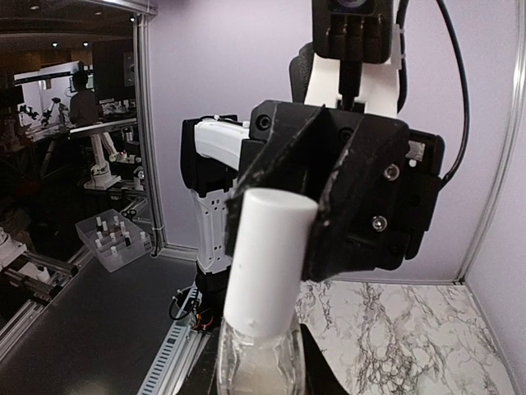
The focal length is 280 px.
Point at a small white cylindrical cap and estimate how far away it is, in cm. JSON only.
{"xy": [276, 220], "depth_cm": 5.8}
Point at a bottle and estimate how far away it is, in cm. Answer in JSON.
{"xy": [260, 354], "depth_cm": 5.7}
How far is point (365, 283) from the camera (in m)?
0.759
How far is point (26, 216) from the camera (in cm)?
215.8
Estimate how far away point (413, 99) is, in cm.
60.2
